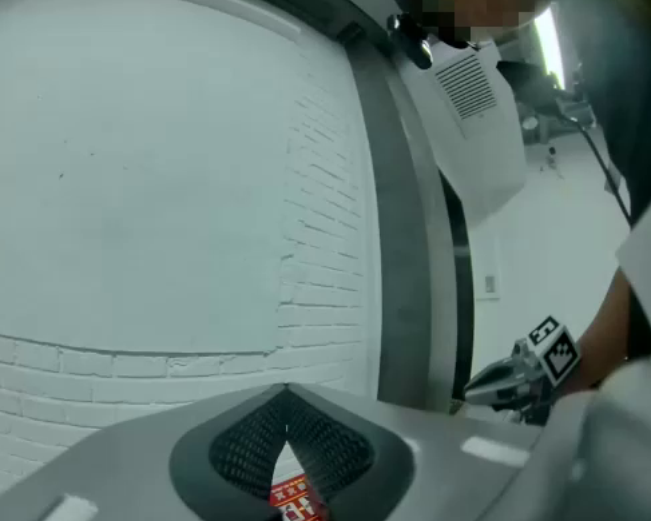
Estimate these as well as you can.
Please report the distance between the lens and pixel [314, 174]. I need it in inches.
28
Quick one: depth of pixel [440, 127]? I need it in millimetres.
2114
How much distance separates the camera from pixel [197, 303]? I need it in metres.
0.38
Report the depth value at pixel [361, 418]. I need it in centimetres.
6
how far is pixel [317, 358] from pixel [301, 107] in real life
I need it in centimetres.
97
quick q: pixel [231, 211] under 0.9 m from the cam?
yes
